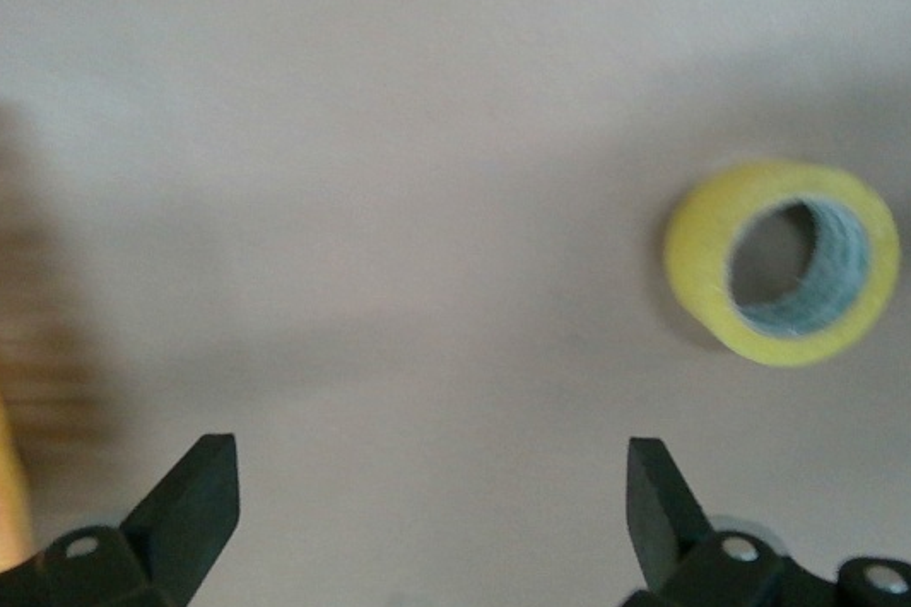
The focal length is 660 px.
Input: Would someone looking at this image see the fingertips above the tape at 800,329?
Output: no
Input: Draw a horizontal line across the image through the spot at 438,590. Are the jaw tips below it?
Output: no
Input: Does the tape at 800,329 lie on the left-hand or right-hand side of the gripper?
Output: right
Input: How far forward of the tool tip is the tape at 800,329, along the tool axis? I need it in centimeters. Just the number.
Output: 20.5
